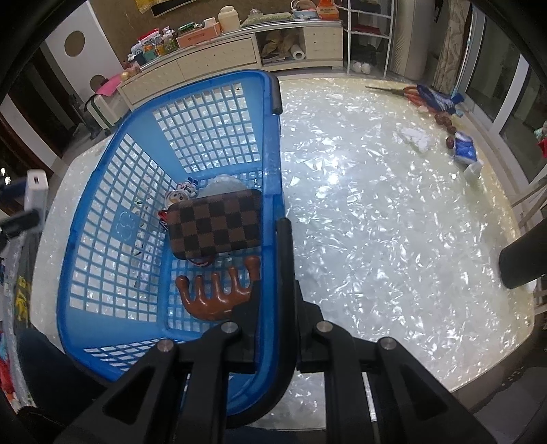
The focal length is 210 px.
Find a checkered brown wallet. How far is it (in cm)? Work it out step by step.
Pixel: (215, 227)
Edge pixels: (210, 196), (222, 253)
Size in pixels = √((222 − 210)² + (253 − 196)²) = 58 px
Physical size ≈ 5.8 cm
Depth = focal length × physical size ÷ size in pixels = 210 × 5.8 ÷ 58 = 21.0 cm
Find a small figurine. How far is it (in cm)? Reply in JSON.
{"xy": [181, 193], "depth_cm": 24.0}
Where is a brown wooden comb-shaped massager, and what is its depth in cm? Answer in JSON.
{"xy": [219, 294], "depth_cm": 20.5}
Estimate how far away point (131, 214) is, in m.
0.181
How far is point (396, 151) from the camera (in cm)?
26.9
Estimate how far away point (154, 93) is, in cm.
120.1
